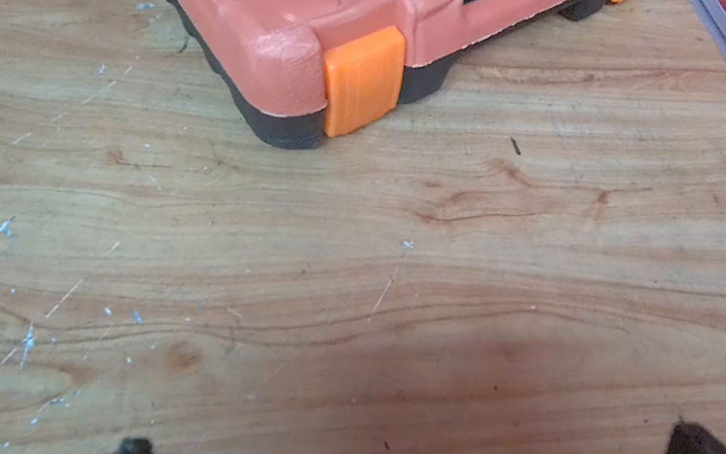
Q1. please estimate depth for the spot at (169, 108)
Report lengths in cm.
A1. About 23 cm

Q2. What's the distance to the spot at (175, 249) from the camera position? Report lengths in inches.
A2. About 8 in

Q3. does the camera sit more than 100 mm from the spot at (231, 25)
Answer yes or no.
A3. Yes

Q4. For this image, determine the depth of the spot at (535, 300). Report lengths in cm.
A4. About 19 cm

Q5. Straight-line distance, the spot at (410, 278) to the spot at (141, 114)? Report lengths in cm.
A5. About 13 cm

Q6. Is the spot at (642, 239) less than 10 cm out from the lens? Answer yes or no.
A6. No

